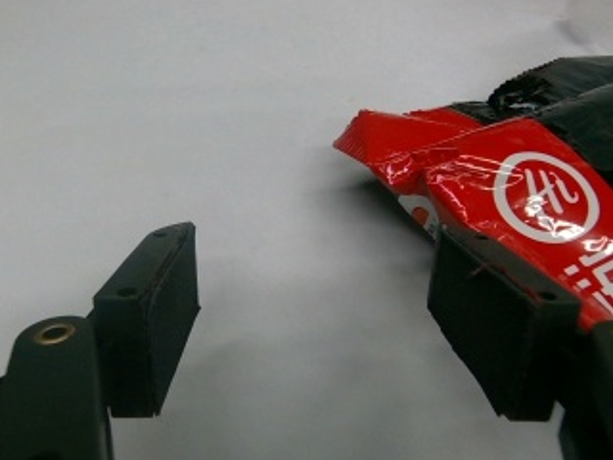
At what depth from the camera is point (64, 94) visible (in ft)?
0.583

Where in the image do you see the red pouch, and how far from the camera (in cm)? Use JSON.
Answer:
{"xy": [539, 192], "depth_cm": 11.5}

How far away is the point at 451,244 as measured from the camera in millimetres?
89

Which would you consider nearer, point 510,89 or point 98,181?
point 98,181

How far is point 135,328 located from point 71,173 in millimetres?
112

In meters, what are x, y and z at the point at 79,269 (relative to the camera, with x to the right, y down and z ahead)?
(-0.072, 0.012, 0.126)

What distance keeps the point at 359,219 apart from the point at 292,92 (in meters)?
0.077

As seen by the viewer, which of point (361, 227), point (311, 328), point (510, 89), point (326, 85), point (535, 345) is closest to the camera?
point (535, 345)

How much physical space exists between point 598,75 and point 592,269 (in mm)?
108

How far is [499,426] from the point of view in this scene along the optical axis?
0.368 ft

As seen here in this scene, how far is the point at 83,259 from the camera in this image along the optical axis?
0.128 meters

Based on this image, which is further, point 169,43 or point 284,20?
point 284,20

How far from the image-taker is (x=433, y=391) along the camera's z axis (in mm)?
116

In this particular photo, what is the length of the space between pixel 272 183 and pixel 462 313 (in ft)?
0.293

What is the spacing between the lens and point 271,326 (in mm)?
122

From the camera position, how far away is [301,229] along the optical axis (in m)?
0.144

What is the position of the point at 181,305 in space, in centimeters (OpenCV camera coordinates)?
(-2.6, 1.5, 8.3)

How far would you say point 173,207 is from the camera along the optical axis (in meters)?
0.145
